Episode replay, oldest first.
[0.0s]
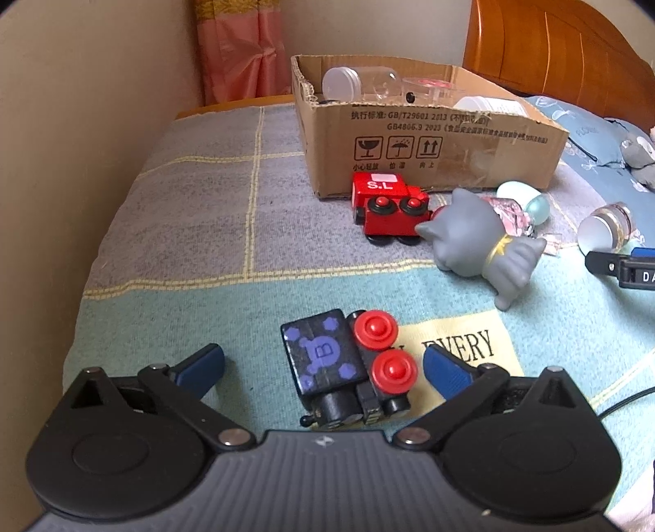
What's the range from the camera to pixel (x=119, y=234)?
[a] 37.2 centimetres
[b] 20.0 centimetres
[b]
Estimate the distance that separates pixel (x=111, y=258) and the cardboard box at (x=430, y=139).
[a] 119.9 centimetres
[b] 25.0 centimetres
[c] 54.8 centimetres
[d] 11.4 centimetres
[b]
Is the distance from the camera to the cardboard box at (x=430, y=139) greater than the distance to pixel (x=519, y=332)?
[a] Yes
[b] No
[a]
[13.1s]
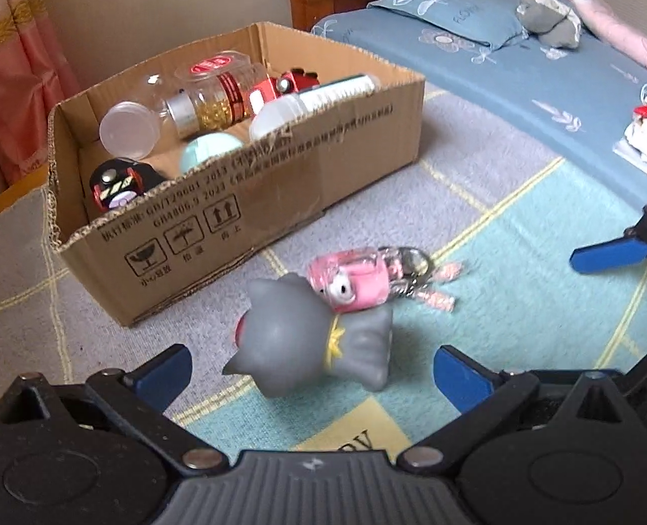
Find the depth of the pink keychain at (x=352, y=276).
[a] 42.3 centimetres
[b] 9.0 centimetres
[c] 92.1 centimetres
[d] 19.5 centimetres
[d]
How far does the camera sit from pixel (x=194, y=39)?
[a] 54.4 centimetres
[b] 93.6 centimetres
[b]
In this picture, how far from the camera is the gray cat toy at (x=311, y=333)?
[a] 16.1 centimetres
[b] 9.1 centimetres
[a]
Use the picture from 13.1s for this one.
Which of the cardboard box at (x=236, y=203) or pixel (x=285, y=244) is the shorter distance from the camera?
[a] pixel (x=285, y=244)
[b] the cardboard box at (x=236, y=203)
[b]
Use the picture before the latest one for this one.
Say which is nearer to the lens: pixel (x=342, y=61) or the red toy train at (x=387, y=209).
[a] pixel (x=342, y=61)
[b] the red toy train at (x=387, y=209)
[b]
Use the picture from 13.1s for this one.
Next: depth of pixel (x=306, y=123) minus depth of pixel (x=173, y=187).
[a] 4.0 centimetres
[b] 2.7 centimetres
[b]
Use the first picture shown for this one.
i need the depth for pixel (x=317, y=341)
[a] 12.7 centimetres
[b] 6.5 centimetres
[a]
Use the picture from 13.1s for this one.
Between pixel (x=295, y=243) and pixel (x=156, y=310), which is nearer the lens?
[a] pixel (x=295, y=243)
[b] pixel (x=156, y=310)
[b]
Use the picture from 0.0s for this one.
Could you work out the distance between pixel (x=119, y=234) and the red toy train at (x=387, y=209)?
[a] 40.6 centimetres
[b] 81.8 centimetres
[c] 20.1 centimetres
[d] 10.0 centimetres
[c]
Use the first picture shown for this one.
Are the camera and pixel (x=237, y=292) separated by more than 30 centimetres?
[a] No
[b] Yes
[a]
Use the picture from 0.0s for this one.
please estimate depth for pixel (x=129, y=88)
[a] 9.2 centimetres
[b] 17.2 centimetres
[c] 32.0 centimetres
[c]
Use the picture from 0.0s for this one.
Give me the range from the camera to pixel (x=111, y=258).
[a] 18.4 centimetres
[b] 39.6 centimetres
[a]
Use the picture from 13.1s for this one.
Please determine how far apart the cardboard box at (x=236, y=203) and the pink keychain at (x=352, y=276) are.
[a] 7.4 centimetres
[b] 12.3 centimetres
[a]
